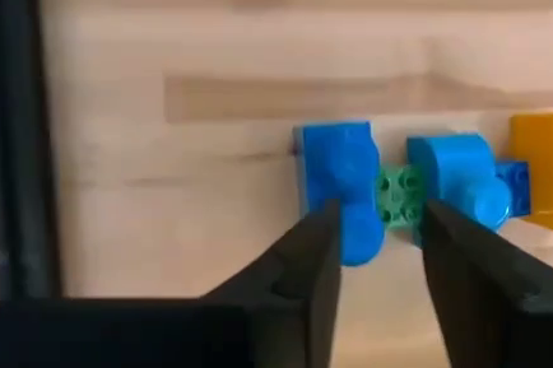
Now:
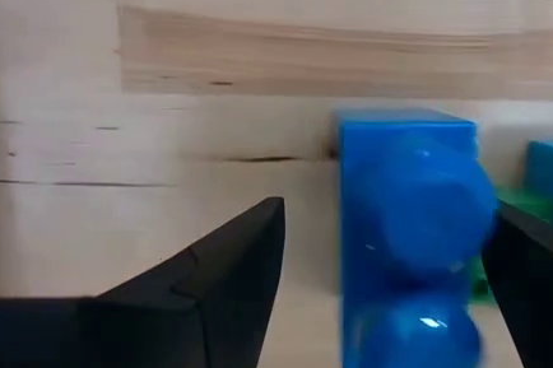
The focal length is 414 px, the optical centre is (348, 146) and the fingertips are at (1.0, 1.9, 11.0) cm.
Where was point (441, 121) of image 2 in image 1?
[353, 122]
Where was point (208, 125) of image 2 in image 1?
[220, 139]
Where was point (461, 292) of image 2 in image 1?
[370, 205]
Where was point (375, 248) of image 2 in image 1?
[326, 184]
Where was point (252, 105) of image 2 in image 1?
[247, 125]
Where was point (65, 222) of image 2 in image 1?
[130, 208]
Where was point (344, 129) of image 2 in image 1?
[305, 129]
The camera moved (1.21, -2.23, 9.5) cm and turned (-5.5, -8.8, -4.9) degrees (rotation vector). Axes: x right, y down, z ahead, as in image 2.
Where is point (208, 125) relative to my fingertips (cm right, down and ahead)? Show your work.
Same point in image 1: (220, 139)
Lens distortion: small
With the camera's turn undone = (220, 139) rotated by (5.5, 8.8, 4.9) degrees = (289, 92)
Shift in x = 289 - 208 = 81 px
Pixels from centre = 289 - 348 = -59 px
Depth = (focal length * move right - pixels from centre * move ahead) / shift = (414 * 1.21 - (-59) * 9.5) / 81 = (500.94 - (-560.5)) / 81 = 1061.44 / 81 = 13.1 cm
Right of the camera = (x - centre x) * depth / focal length = (208 - 348) * 13.1 / 414 = -4.4 cm
Down from the camera = (y - centre y) * depth / focal length = (125 - 146) * 13.1 / 414 = -0.7 cm
From the fingertips = (right, down, depth) - fingertips = (-4.4, -0.7, 13.1) - (1.0, 1.9, 11.0) = (-5.4, -2.6, 2.1) cm
If I closed now, would that point be between the fingertips? no
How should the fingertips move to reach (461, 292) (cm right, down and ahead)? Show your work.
Same point in image 1: (370, 205)
Lens distortion: small
With the camera's turn undone = (370, 205) rotated by (5.5, 8.8, 4.9) degrees = (431, 170)
Shift in y = 170 - 292 = -122 px
Pixels from centre = 170 - 146 = 24 px
Depth = (focal length * move down - pixels from centre * move ahead) / shift = (414 * (-2.23) - 24 * 9.5) / (-122) = (-923.22 - 228) / (-122) = -1151.22 / (-122) = 9.4 cm
Right of the camera = (x - centre x) * depth / focal length = (461 - 348) * 9.4 / 414 = 2.6 cm
Down from the camera = (y - centre y) * depth / focal length = (292 - 146) * 9.4 / 414 = 3.3 cm
From the fingertips = (right, down, depth) - fingertips = (2.6, 3.3, 9.4) - (1.0, 1.9, 11.0) = (1.6, 1.4, -1.6) cm
If I closed now, would that point be between the fingertips? yes
